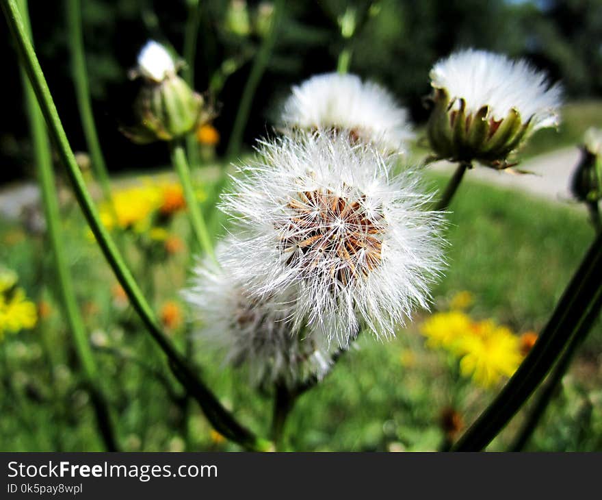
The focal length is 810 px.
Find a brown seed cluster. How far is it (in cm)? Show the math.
Position in the image: (332, 235)
Edge pixels: (287, 205), (380, 256)
Size in pixels = √((380 - 287)² + (256 - 205)²) = 106 px
Physical size ≈ 1.4 cm
Depth = focal length · physical size / size in pixels = 810 · 1.4 / 106 = 10.7 cm
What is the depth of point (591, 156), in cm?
13.9
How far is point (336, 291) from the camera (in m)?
0.102
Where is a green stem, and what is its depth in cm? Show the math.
Position in the image: (191, 198)
Edge pixels: (174, 141), (213, 259)
Size in pixels = √((213 - 174)² + (259 - 141)²) = 124 px
Physical size ≈ 2.0 cm
Depth = focal length · physical size / size in pixels = 810 · 2.0 / 124 = 13.1 cm
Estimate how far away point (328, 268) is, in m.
0.103
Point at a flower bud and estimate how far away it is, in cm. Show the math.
Position in the image: (487, 106)
Edge pixels: (428, 122), (559, 88)
Size in pixels = √((559 - 428)² + (122 - 88)²) = 135 px
Physical size ≈ 1.9 cm
Depth = focal length · physical size / size in pixels = 810 · 1.9 / 135 = 11.4 cm
